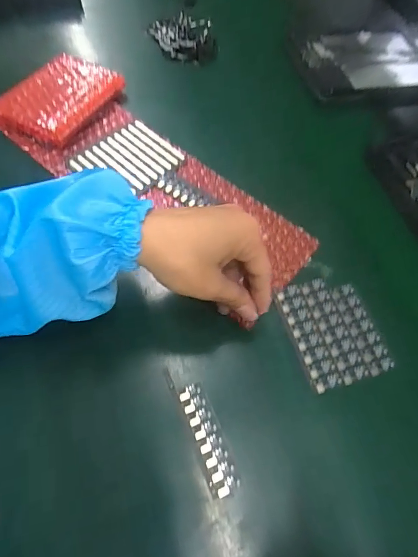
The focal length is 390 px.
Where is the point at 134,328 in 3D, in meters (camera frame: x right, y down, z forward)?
(-0.074, 0.050, 0.385)

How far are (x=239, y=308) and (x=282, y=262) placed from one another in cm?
8.6

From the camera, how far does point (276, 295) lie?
35.0 cm

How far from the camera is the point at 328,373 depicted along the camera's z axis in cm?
31.9

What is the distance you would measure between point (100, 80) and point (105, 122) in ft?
0.18

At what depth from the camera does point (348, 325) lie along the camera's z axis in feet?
1.12

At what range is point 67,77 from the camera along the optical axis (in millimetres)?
446

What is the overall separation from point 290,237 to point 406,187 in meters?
0.14

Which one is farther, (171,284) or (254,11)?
(254,11)

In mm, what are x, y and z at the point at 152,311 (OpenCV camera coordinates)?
(-57, 33, 390)

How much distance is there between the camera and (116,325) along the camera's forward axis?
38.4cm

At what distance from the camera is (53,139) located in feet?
1.34

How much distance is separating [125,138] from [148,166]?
0.161ft

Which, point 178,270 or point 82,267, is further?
point 178,270

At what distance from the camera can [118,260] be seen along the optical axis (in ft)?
0.82

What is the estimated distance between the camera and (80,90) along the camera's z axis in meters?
0.43

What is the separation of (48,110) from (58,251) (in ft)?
0.86

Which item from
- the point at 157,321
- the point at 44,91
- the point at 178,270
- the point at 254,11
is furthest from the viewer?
the point at 254,11

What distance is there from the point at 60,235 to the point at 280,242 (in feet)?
0.71

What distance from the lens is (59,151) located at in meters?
0.42

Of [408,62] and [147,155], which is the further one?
[408,62]

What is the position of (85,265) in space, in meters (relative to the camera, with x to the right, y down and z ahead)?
(-0.075, -0.008, 0.235)

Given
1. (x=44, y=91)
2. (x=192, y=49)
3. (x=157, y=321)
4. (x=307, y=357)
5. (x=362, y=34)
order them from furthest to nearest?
(x=362, y=34) → (x=192, y=49) → (x=44, y=91) → (x=157, y=321) → (x=307, y=357)
